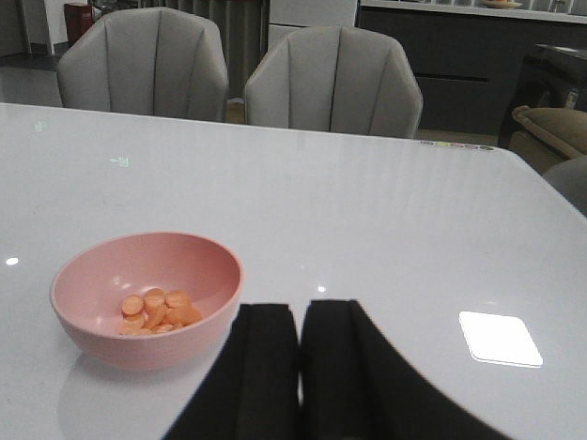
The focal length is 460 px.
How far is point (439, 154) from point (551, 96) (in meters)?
1.277

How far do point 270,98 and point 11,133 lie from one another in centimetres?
67.1

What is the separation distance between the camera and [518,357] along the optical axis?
0.384 m

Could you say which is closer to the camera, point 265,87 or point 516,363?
point 516,363

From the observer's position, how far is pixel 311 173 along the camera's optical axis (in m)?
0.714

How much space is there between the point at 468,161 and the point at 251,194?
0.415m

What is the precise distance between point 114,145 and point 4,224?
0.927 ft

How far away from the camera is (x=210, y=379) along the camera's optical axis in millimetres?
90

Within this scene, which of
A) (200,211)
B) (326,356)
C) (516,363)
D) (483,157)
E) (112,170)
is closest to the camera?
(326,356)

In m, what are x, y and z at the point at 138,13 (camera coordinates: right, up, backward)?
(-0.451, 0.601, -1.340)

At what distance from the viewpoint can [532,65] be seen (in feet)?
6.649

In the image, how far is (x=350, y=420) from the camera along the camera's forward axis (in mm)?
83

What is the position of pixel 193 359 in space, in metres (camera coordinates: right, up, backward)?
(-0.075, -0.105, -0.351)

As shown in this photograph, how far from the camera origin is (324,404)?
0.086m

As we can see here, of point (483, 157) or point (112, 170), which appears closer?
point (112, 170)

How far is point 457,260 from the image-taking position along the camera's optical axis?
0.515 meters

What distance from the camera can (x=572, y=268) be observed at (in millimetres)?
522

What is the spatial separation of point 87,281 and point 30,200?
27.5 centimetres

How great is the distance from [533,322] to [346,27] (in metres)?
1.116

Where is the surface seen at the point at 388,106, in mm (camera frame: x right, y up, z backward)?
(259, 311, -1265)

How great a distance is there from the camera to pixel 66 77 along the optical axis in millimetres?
1272

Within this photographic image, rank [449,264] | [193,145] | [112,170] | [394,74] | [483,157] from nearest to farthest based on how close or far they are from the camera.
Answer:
[449,264] → [112,170] → [193,145] → [483,157] → [394,74]

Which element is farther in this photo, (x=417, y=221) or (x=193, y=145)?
(x=193, y=145)
